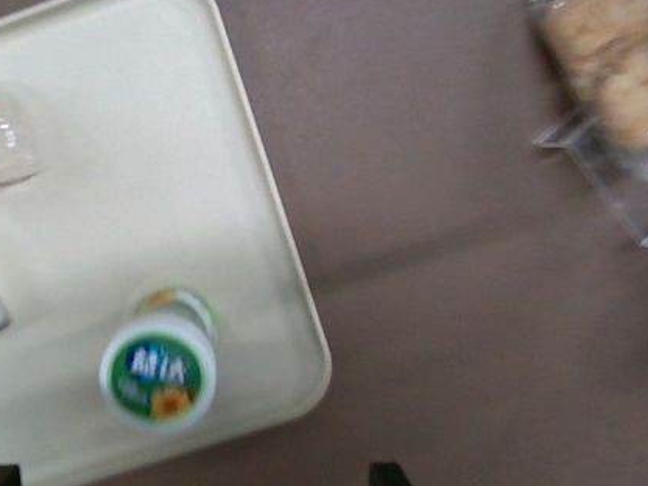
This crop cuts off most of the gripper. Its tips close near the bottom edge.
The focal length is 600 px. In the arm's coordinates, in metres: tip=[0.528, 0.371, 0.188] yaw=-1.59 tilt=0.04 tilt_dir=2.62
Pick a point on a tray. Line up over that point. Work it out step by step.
Tray: pixel (248, 287)
Spot straight below the gripper: (230, 298)
Offset right in the image ≈ 0.011 m
Offset up in the image ≈ 0.006 m
Image right, in the arm's axes = (cos(yaw), sin(yaw)) = (cos(-1.59), sin(-1.59)) = (-0.019, -1.000)
Image up, in the arm's axes = (-sin(yaw), cos(yaw)) = (1.000, -0.019)
Move = offset right × image right + offset up × image up = 0.011 × (-0.019, -1.000) + 0.006 × (1.000, -0.019) = (0.006, -0.011) m
New position = tip + move = (0.528, 0.371) + (0.006, -0.011) = (0.534, 0.360) m
Distance to move = √(0.006² + (-0.011)²) = 0.013 m
Lined up already (within 0.02 m)? 0.013 < 0.02, so yes
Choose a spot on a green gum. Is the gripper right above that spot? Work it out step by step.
Green gum: pixel (158, 374)
Spot straight below the gripper: (230, 298)
Offset right in the image ≈ -0.029 m
Offset up in the image ≈ -0.013 m
Image right, in the arm's axes = (cos(yaw), sin(yaw)) = (cos(-1.59), sin(-1.59)) = (-0.019, -1.000)
Image up, in the arm's axes = (-sin(yaw), cos(yaw)) = (1.000, -0.019)
Move = offset right × image right + offset up × image up = -0.029 × (-0.019, -1.000) + (-0.013) × (1.000, -0.019) = (-0.012, 0.029) m
New position = tip + move = (0.528, 0.371) + (-0.012, 0.029) = (0.516, 0.400) m
Distance to move = √((-0.012)² + 0.029²) = 0.031 m
Lined up (within 0.02 m)? 0.031 ≥ 0.02, so no
